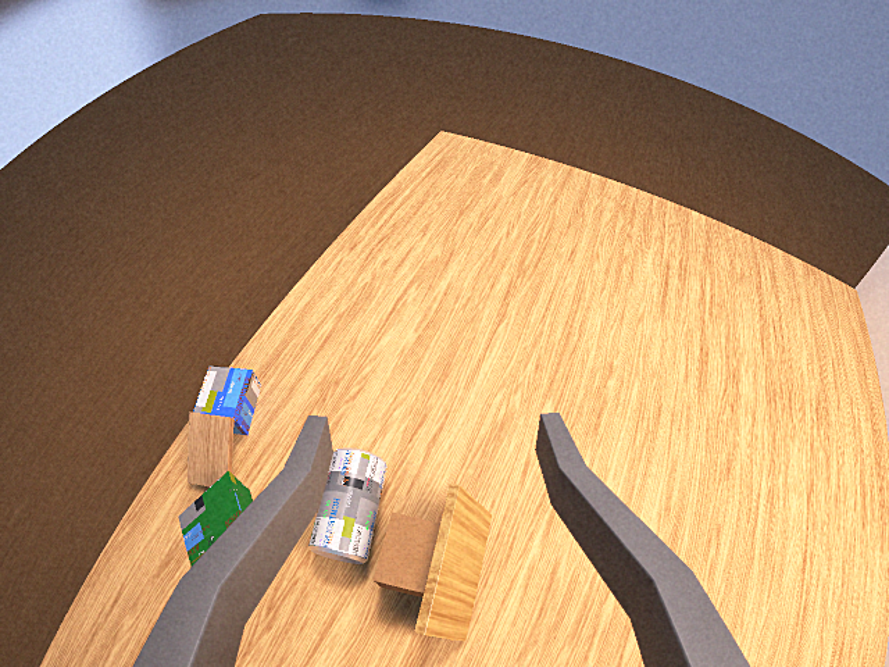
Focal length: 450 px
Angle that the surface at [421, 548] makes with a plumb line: 90 deg
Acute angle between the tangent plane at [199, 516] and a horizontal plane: 34 deg
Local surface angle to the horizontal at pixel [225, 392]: 0 deg
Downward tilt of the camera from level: 53 deg
